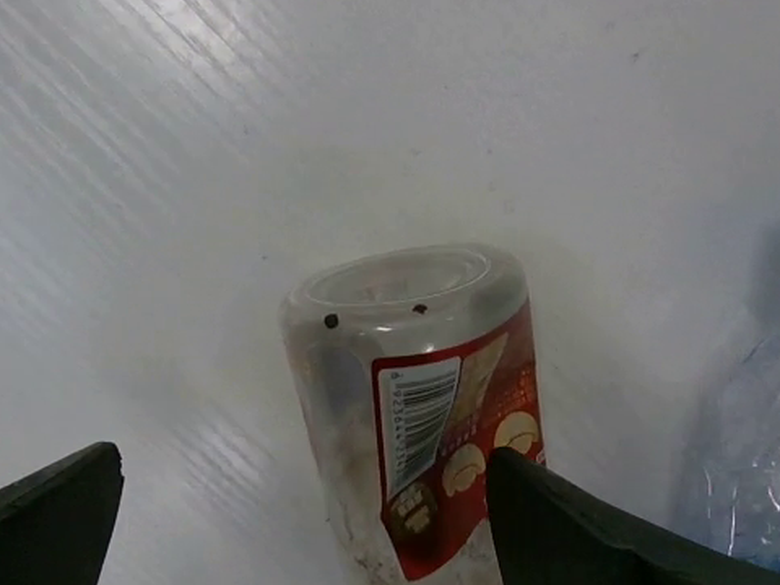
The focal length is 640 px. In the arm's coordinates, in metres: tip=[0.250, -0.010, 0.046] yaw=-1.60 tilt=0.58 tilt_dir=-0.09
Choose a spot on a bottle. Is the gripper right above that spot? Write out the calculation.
Bottle: pixel (428, 528)
Going straight down, the gripper lands at: (300, 407)
Error right in the image ≈ 0.028 m
Error up in the image ≈ -0.012 m
Image right, in the arm's axes = (cos(yaw), sin(yaw)) = (cos(-1.60), sin(-1.60)) = (-0.029, -1.000)
Image up, in the arm's axes = (-sin(yaw), cos(yaw)) = (1.000, -0.029)
Move = error right × image right + error up × image up = 0.028 × (-0.029, -1.000) + (-0.012) × (1.000, -0.029) = (-0.013, -0.028) m
Target = tip + move = (0.250, -0.010) + (-0.013, -0.028) = (0.237, -0.038) m
Length of the move = √((-0.013)² + (-0.028)²) = 0.031 m
Lined up (within 0.02 m)? 0.031 ≥ 0.02, so no
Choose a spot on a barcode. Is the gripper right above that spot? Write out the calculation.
Barcode: pixel (418, 421)
Going straight down, the gripper lands at: (300, 407)
Error right in the image ≈ 0.024 m
Error up in the image ≈ 0.016 m (as if seen from straight overhead; perspective puts the point's pixel below the landing spot)
Image right, in the arm's axes = (cos(yaw), sin(yaw)) = (cos(-1.60), sin(-1.60)) = (-0.029, -1.000)
Image up, in the arm's axes = (-sin(yaw), cos(yaw)) = (1.000, -0.029)
Move = error right × image right + error up × image up = 0.024 × (-0.029, -1.000) + 0.016 × (1.000, -0.029) = (0.015, -0.024) m
Target = tip + move = (0.250, -0.010) + (0.015, -0.024) = (0.265, -0.034) m
Length of the move = √(0.015² + (-0.024)²) = 0.028 m
Lined up (within 0.02 m)? 0.028 ≥ 0.02, so no
